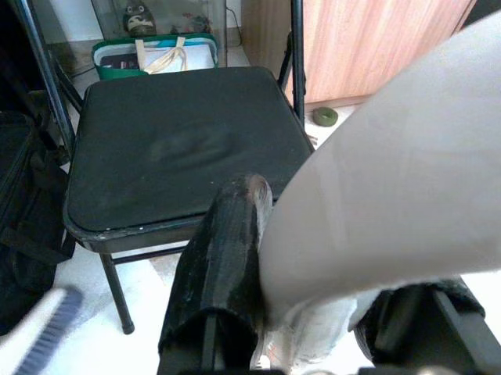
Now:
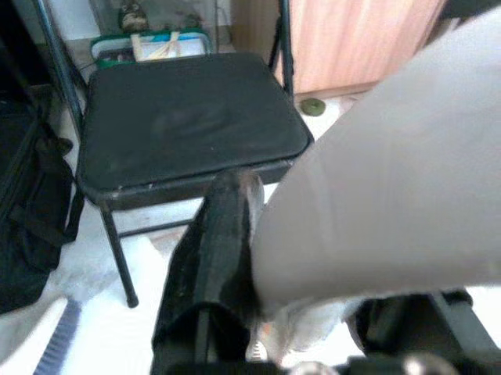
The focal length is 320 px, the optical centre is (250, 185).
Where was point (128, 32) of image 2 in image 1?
[134, 36]
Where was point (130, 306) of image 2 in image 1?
[125, 332]
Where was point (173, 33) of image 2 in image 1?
[179, 38]
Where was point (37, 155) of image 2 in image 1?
[33, 170]
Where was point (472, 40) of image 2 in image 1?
on the gripper
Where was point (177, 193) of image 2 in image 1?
[171, 234]
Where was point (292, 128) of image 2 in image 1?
[301, 160]
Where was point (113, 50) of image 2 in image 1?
[115, 56]
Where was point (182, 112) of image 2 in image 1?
[181, 137]
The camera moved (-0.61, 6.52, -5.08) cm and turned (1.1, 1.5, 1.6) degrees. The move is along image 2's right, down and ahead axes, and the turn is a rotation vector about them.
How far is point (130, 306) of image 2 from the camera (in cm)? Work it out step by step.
Same point in image 1: (125, 332)
Lens distortion: small
Without the rotation = (125, 332) rotated by (-1.1, -1.5, -1.6) degrees = (118, 345)
Shift in y = 345 − 306 = 39 px
Pixels from centre = 345 − 185 = 160 px
Depth = (focal length × move down − pixels from centre × move ahead) / shift = (320 × 6.52 − 160 × (-5.08)) / 39 = (2086.4 − (-812.8)) / 39 = 2899.2 / 39 = 74.3 cm
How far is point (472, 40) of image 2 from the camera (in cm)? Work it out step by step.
Same point in image 1: it moves with the camera, so can't triangulate
Depth ≈ 5.8 cm
